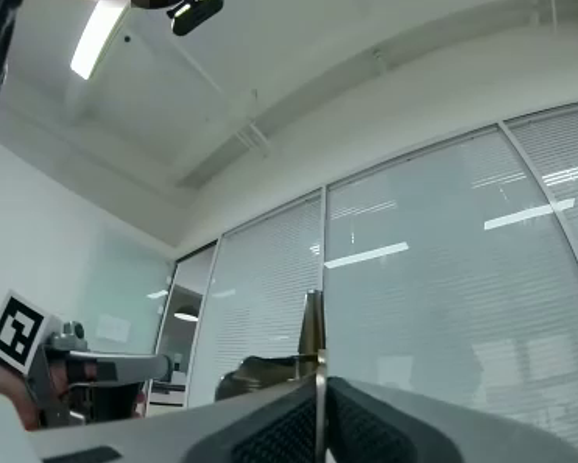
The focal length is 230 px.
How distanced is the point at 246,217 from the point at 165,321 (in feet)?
4.968

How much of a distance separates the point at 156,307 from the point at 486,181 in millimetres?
3106

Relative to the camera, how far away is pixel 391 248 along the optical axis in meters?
1.068

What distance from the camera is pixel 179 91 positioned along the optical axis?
2401mm

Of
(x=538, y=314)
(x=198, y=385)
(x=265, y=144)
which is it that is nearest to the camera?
(x=538, y=314)

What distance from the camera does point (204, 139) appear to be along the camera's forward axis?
278.8 cm

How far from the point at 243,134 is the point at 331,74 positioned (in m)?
1.118

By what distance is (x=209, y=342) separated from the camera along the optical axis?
157.5cm

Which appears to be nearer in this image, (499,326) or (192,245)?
(499,326)

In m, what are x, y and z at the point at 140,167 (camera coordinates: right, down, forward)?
(-2.001, -0.892, 3.001)

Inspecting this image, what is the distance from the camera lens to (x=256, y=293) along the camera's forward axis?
1515 millimetres

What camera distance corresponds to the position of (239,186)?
2.551 meters

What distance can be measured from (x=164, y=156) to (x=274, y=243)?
7.993 feet

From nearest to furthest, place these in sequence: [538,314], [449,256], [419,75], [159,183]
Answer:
1. [538,314]
2. [449,256]
3. [419,75]
4. [159,183]

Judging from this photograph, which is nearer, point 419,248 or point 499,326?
point 499,326

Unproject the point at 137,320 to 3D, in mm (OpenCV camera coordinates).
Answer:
(-1651, 893, 2248)

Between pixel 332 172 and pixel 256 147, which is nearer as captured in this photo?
pixel 332 172

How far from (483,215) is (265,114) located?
7.776 ft

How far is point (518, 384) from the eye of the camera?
451 mm

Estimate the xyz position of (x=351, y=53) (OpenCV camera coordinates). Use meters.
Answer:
(0.511, -1.656, 1.899)

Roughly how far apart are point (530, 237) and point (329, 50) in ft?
7.175

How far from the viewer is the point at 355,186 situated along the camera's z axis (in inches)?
57.41

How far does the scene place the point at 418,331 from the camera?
78.5 centimetres
